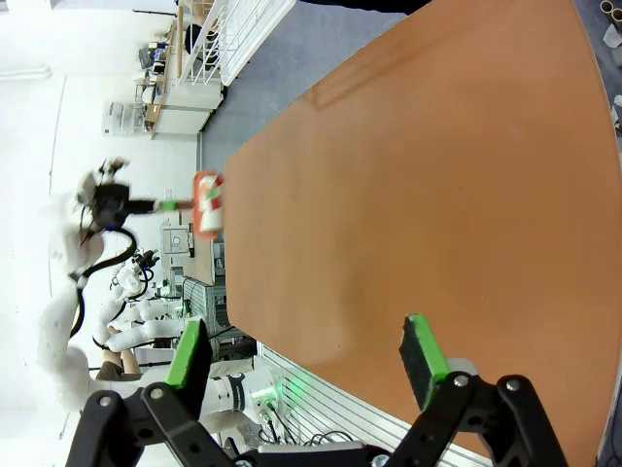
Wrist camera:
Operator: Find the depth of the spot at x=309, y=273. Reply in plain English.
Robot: Somewhere near 71 cm.
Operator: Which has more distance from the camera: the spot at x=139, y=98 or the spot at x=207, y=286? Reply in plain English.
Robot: It's the spot at x=139, y=98.
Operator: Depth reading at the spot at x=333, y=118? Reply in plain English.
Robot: Approximately 63 cm.
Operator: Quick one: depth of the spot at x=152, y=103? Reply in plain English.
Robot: Around 352 cm.
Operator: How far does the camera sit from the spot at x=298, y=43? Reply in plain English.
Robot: Close to 243 cm.
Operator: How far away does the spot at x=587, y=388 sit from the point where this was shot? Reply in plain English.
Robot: Maybe 24 cm.
